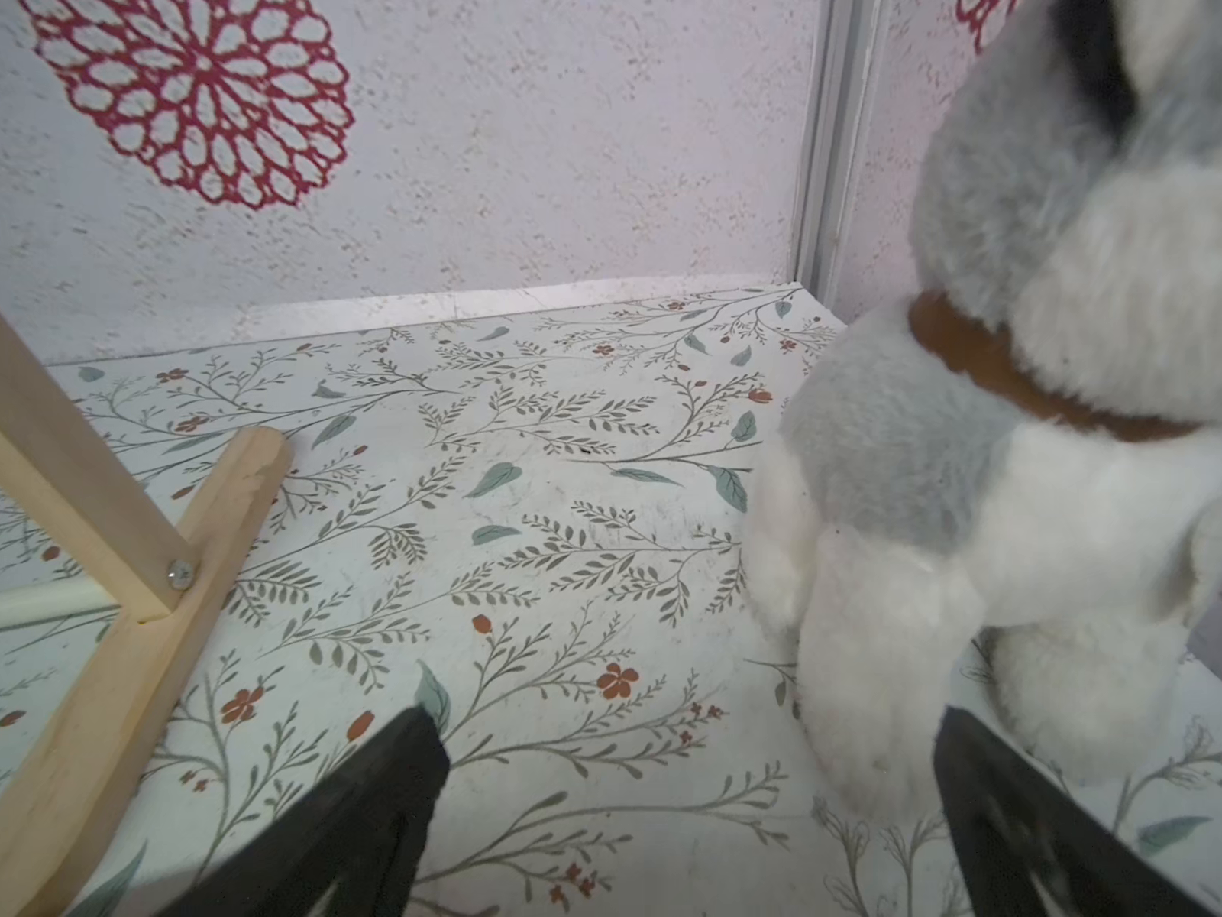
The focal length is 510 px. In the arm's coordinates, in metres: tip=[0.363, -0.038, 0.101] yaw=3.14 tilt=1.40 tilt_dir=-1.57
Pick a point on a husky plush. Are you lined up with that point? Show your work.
Husky plush: at (1168, 221)
Spot straight below the gripper: (693, 907)
Gap right in the picture: about 0.081 m
Gap up in the picture: about 0.044 m
Picture right, in the arm's axes = (cos(yaw), sin(yaw)) = (cos(3.14), sin(3.14)) = (-1.000, 0.002)
Picture up, in the arm's axes = (-sin(yaw), cos(yaw)) = (-0.002, -1.000)
Move = gap right * picture right + gap up * picture up = 0.081 * (-1.000, 0.002) + 0.044 * (-0.002, -1.000) = (-0.081, -0.044) m
New position = tip + move = (0.363, -0.038) + (-0.081, -0.044) = (0.282, -0.082) m
Distance to move = sqrt((-0.081)^2 + (-0.044)^2) = 0.092 m
Lined up (within 0.02 m)? 0.092 >= 0.02, so no
